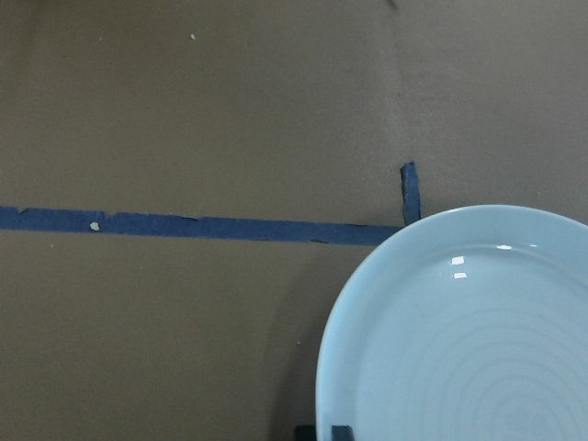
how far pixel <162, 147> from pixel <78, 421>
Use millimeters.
Between pixel <162, 147> and pixel <78, 421>, the distance is 113mm.
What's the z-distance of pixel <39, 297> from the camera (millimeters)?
The range from the camera to pixel <39, 297> is 159mm.
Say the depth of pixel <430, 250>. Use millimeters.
From the viewpoint of this photo, pixel <430, 250> is 183mm away.
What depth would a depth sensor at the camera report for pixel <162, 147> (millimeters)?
From the lens, pixel <162, 147> is about 192mm away.
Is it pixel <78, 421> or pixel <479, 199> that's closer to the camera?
Of pixel <78, 421> and pixel <479, 199>, the one in front from the camera's view is pixel <78, 421>.
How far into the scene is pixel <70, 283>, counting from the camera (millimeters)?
The estimated depth of pixel <70, 283> from the camera is 162mm.
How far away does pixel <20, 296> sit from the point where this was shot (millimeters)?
In this image, the depth of pixel <20, 296> is roughly 158mm.
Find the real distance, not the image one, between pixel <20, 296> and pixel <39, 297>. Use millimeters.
As the crow flies, pixel <20, 296> to pixel <39, 297> is 7mm.
